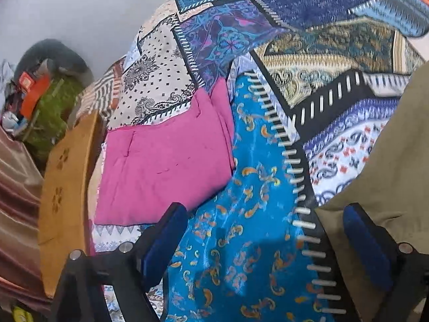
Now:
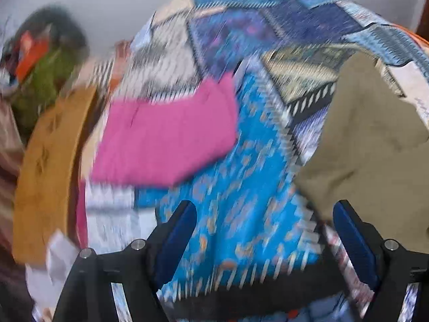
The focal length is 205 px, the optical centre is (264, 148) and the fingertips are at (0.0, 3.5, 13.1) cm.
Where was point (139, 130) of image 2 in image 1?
[135, 161]
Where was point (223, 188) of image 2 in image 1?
[224, 230]
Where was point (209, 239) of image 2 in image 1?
[213, 292]
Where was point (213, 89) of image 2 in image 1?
[204, 102]
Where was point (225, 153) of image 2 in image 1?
[225, 183]
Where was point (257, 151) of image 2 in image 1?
[261, 178]
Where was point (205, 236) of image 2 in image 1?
[209, 288]
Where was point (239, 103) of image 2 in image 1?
[235, 114]
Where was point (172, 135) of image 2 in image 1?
[167, 164]
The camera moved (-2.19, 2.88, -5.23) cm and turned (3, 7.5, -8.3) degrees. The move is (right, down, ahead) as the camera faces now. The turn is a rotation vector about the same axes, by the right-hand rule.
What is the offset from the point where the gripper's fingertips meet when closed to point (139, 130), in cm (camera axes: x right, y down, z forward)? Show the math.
Match in image 1: (135, 161)
Lens distortion: large, but it has little effect on this depth
With the camera's turn undone = (135, 161) rotated by (-3, -7.5, 8.3) degrees = (92, 151)
Disparity in x = 92 - 139 = -47 px
Pixels from centre = 92 - 264 = -172 px
Depth = (focal length · move right - pixels from centre · move ahead) / disparity = (205 · (-2.19) - (-172) · (-5.23)) / (-47) = (-448.95 - 899.56) / (-47) = -1348.51 / (-47) = 28.7 cm
Right of the camera ≈ -20.2 cm
Down from the camera ≈ -2.9 cm
From the fingertips = (right, down, depth) - fingertips = (-20.2, -2.9, 28.7) - (0.0, 3.5, 13.1) = (-20.2, -6.4, 15.6) cm
Between the fingers? no
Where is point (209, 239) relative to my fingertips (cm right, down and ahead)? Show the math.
Match in image 1: (213, 292)
Lens distortion: too large to triangulate
Depth by eye ≈ 16.7 cm
Right of the camera ≈ -5.0 cm
Down from the camera ≈ 8.1 cm
From the fingertips = (right, down, depth) - fingertips = (-5.0, 8.1, 16.7) - (0.0, 3.5, 13.1) = (-5.0, 4.6, 3.6) cm
Between the fingers? no
